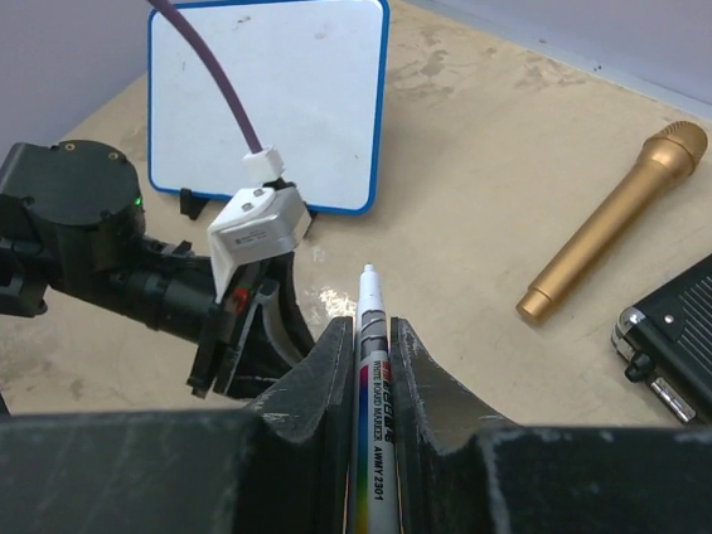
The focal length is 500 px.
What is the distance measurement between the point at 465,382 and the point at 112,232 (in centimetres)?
29.0

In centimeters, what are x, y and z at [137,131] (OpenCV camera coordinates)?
(-31.1, -19.3, 71.8)

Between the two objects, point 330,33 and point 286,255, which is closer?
point 286,255

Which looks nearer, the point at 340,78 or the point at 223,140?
the point at 340,78

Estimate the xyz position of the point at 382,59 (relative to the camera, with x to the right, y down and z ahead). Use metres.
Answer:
(0.025, -0.196, 0.468)

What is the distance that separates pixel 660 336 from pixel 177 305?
0.32 metres

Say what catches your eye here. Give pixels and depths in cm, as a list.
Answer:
- white marker (369, 290): 17.1 cm

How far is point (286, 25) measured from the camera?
0.50m

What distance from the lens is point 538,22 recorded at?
57.9 cm

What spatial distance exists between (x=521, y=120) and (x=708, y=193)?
0.20 metres

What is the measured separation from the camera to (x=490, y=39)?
24.16 inches

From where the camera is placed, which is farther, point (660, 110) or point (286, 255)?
point (660, 110)

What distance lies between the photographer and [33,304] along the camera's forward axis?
0.985ft

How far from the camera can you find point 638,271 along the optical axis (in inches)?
16.47

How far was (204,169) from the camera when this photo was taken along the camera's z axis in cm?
57.4

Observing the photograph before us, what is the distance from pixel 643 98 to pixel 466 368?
1.139 ft

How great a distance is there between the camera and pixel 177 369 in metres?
0.50

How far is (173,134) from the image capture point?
58.5 centimetres
